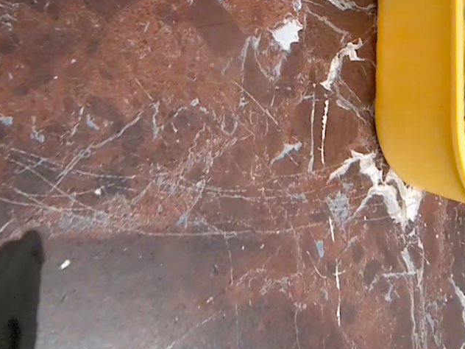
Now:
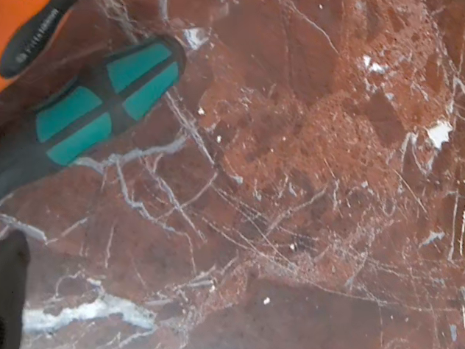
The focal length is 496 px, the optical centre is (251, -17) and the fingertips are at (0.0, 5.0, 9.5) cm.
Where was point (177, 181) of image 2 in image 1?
out of view
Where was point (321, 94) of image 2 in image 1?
[125, 1]
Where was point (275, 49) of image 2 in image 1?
out of view
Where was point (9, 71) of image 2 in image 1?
out of view
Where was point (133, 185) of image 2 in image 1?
out of view
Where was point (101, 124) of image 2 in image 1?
out of view
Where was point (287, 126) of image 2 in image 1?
[76, 45]
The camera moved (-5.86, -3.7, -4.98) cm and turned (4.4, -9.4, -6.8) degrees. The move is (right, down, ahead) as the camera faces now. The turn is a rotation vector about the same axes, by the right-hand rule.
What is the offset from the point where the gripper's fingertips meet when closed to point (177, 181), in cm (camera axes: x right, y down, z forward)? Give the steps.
Match in image 1: out of view, so can't triangulate
Estimated depth ≈ 22.5 cm
Right of the camera ≈ -3.4 cm
Down from the camera ≈ 8.4 cm
From the fingertips = (right, down, depth) - fingertips = (-3.4, 8.4, 22.5) - (0.0, 5.0, 9.5) = (-3.4, 3.4, 13.0) cm
Would the fingertips close on that exact spot? no
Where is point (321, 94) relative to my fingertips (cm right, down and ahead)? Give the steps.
Match in image 1: (125, 1)
Lens distortion: small
Corrected for the turn = (125, 1) rotated by (-4.4, 9.4, 6.8) degrees = (205, 28)
Shift in x = 205 - 321 = -116 px
Pixels from centre = 205 - 251 = -46 px
Depth = (focal length × move right - pixels from centre × move ahead) / shift = (496 × (-5.86) - (-46) × (-4.98)) / (-116) = (-2906.56 - 229.08) / (-116) = -3135.64 / (-116) = 27.0 cm
Right of the camera ≈ 3.8 cm
Down from the camera ≈ 5.7 cm
From the fingertips = (right, down, depth) - fingertips = (3.8, 5.7, 27.0) - (0.0, 5.0, 9.5) = (3.8, 0.7, 17.5) cm
Would the fingertips close on that exact spot? no
